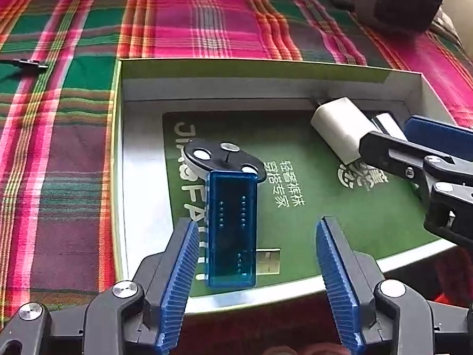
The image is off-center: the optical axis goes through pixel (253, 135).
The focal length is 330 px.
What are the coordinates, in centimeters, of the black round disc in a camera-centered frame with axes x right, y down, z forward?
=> (-1.8, 0.9, 17.3)
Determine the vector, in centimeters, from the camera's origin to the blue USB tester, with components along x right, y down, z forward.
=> (-1.0, 4.0, 14.3)
